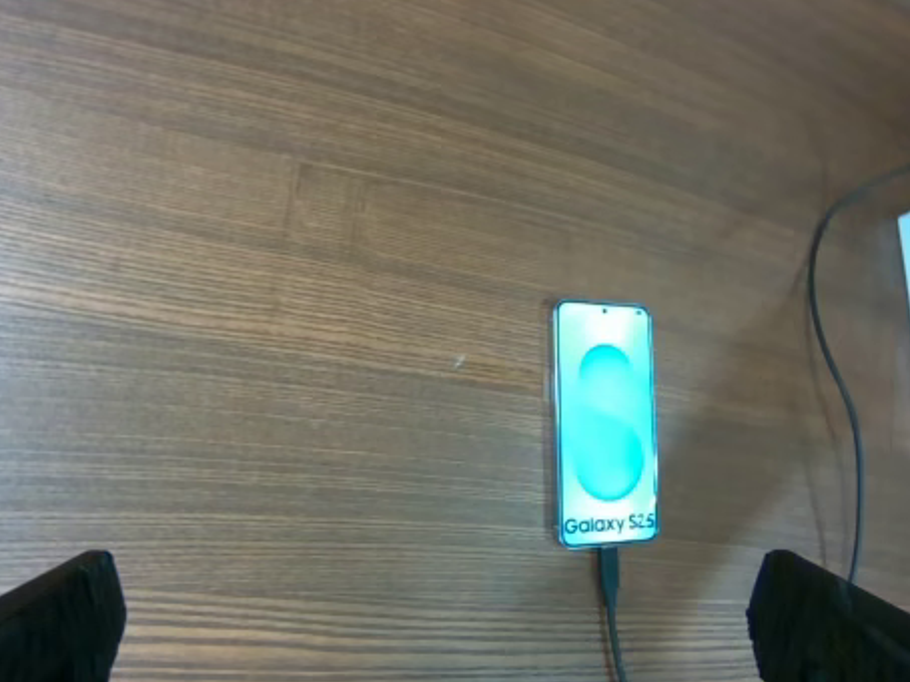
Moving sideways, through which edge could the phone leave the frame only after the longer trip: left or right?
left
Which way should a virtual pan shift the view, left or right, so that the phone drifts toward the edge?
left
